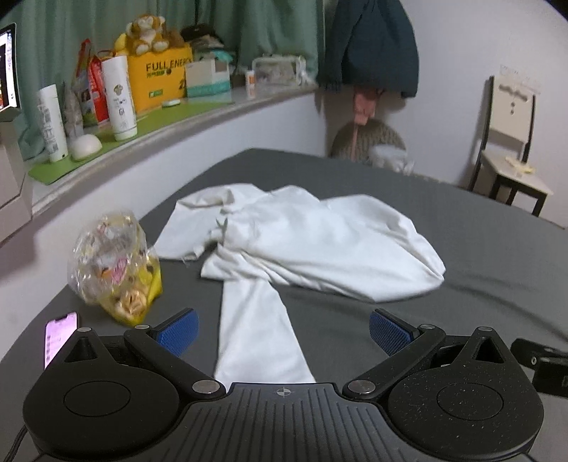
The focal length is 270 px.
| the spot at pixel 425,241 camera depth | 0.38 metres |
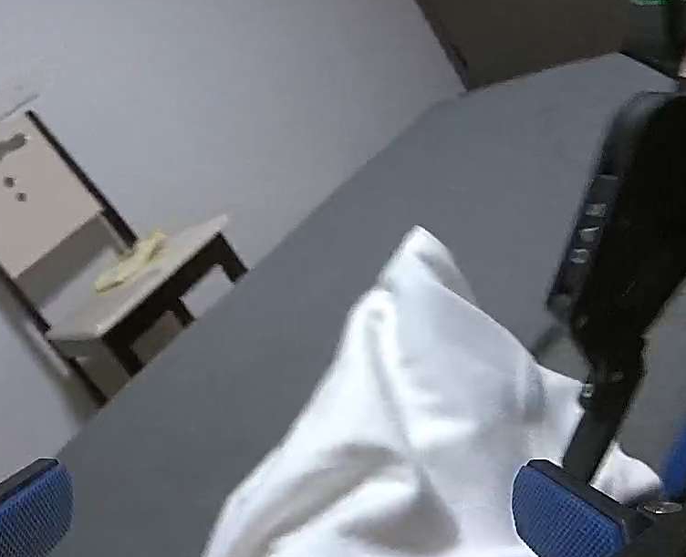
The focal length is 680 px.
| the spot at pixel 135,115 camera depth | 1.90 metres |
